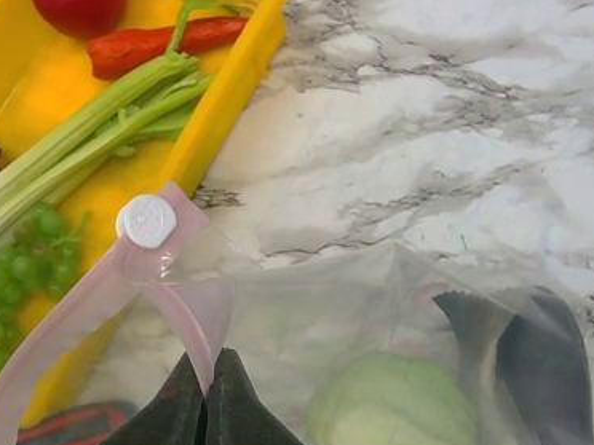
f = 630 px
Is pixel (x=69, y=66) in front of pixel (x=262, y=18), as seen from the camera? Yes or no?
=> No.
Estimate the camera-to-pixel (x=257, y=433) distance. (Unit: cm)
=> 9 centimetres.
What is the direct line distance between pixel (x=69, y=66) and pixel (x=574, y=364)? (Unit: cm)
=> 46 centimetres.
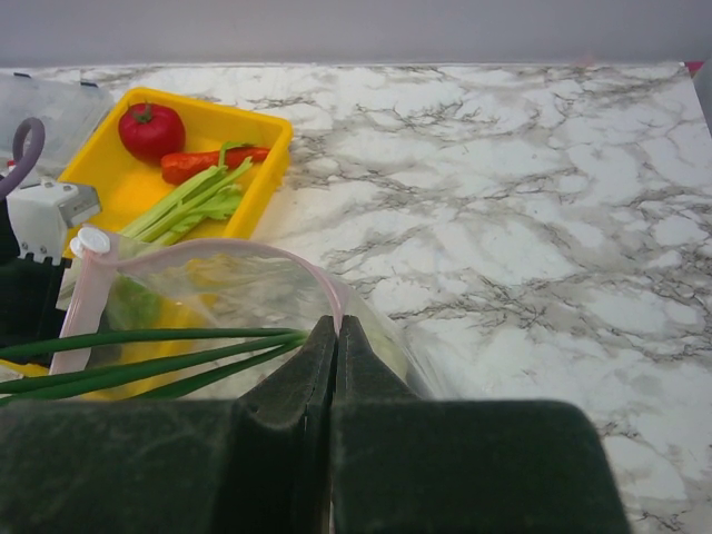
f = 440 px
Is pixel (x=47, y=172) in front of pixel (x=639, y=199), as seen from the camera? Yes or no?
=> No.
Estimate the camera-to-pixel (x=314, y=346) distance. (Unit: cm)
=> 11 centimetres.
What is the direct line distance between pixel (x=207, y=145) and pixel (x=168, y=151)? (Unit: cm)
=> 5 centimetres.
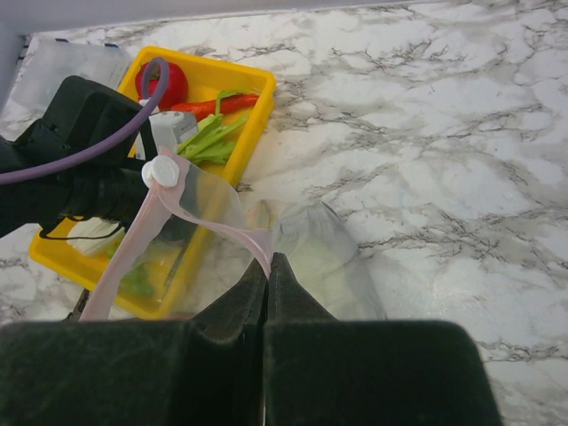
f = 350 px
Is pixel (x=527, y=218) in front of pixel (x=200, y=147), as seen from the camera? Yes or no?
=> Yes.
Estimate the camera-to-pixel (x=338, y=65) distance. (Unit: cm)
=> 54 centimetres.
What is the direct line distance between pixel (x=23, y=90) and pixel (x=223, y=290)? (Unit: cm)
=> 59 centimetres.
